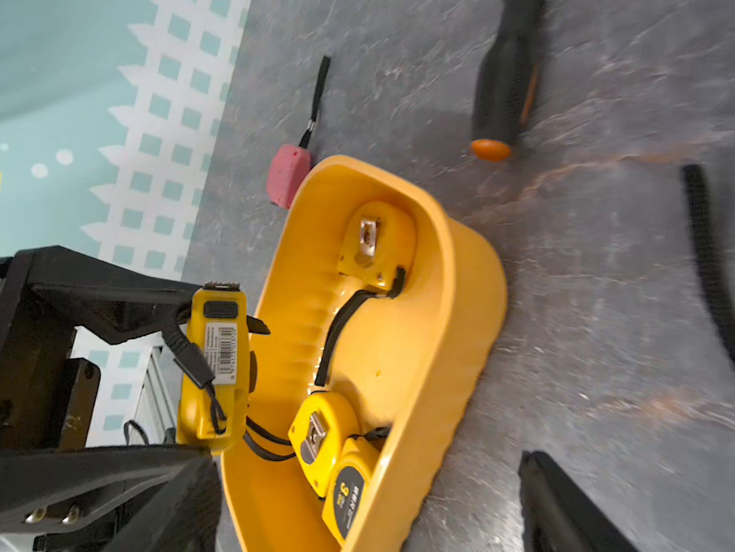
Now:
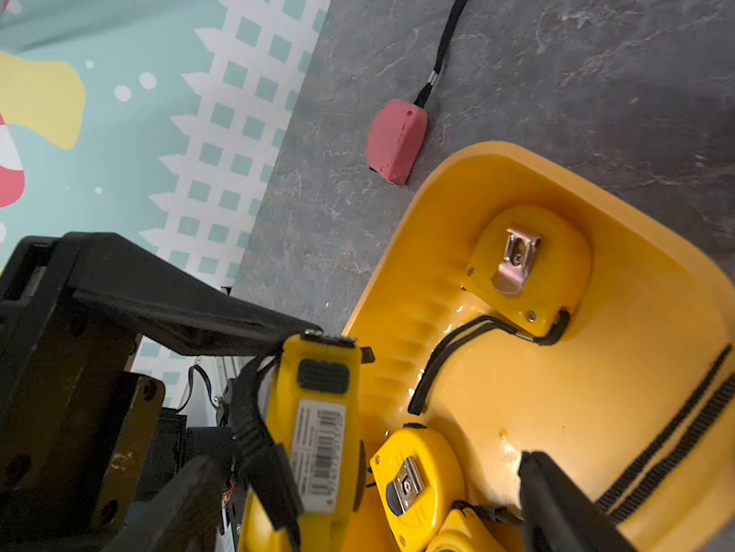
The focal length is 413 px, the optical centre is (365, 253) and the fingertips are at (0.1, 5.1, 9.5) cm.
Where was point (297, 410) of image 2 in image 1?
[205, 329]
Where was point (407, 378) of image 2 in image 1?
[312, 359]
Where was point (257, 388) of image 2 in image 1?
[178, 324]
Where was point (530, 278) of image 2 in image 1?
[376, 250]
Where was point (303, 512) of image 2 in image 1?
[216, 380]
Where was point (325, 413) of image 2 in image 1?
[223, 329]
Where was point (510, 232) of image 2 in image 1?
[361, 221]
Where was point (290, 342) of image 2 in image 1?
[196, 294]
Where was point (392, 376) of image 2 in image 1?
[300, 360]
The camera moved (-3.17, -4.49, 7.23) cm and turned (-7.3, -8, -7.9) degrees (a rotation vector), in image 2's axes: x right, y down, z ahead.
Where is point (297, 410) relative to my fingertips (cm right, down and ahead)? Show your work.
Match in image 1: (205, 329)
Lens distortion: small
Corrected for the turn = (205, 329) rotated by (7.3, 8, 7.9) degrees = (265, 256)
Parallax in y = 256 - 410 = -154 px
Pixels from centre = 256 - 253 = 3 px
Depth = (focal length × move down - pixels from centre × move ahead) / parallax = (413 × (-4.49) - 3 × 7.23) / (-154) = (-1854.37 - 21.69) / (-154) = -1876.06 / (-154) = 12.2 cm
Right of the camera ≈ -2.0 cm
Down from the camera ≈ 4.3 cm
Offset = (right, down, depth) - fingertips = (-2.0, 4.3, 12.2) - (0.1, 5.1, 9.5) = (-2.1, -0.8, 2.7) cm
Is that point where the fingertips would close? no
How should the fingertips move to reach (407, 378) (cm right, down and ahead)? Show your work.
Match in image 1: (312, 359)
Lens distortion: small
Corrected for the turn = (312, 359) rotated by (7.3, 8, 7.9) degrees = (360, 300)
Parallax in y = 300 - 378 = -78 px
Pixels from centre = 300 - 253 = 47 px
Depth = (focal length × move down - pixels from centre × move ahead) / parallax = (413 × (-4.49) - 47 × 7.23) / (-78) = (-1854.37 - 339.81) / (-78) = -2194.18 / (-78) = 28.1 cm
Right of the camera ≈ 2.9 cm
Down from the camera ≈ 7.9 cm
Offset = (right, down, depth) - fingertips = (2.9, 7.9, 28.1) - (0.1, 5.1, 9.5) = (2.8, 2.8, 18.6) cm
Is that point where the fingertips would close? no
